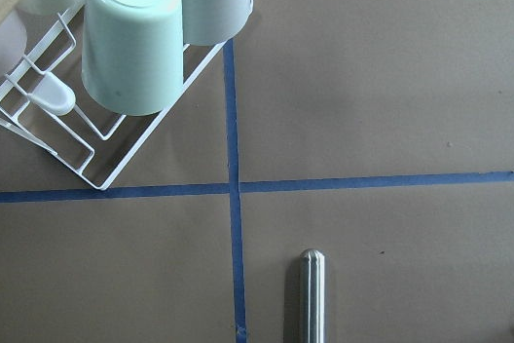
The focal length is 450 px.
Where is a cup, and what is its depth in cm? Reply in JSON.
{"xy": [133, 76], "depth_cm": 30.2}
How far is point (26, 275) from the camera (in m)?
0.416
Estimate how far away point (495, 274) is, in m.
0.425
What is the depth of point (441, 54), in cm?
43.2
